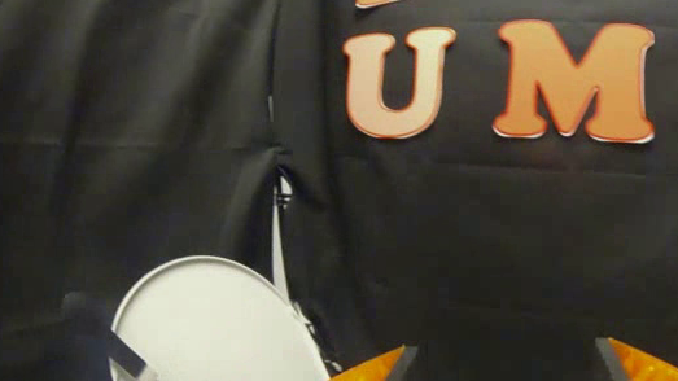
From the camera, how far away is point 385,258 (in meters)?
1.289

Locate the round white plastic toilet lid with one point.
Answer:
(215,345)

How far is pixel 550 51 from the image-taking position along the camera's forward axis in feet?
2.943

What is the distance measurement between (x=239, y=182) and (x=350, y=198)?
36.5 centimetres

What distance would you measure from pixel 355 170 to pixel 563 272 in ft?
2.324

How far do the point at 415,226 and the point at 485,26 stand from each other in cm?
67.6

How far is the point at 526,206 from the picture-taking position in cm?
99.1

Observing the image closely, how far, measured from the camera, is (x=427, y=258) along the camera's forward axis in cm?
119.6

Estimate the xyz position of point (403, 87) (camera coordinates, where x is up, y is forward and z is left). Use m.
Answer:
(0.335, 1.154, -0.174)

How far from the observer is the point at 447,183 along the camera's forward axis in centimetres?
111.6

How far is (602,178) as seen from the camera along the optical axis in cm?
86.4

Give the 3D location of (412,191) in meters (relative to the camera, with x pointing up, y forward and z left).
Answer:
(-0.002, 1.188, -0.212)

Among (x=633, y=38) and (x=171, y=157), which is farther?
(x=171, y=157)

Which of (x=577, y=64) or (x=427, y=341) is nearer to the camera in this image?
(x=577, y=64)

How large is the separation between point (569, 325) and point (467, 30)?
3.244 feet

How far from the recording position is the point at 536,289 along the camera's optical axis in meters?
1.008

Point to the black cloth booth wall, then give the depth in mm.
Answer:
[578,254], 924 mm

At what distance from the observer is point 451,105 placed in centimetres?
107.8

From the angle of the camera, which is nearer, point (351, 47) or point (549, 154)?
point (549, 154)
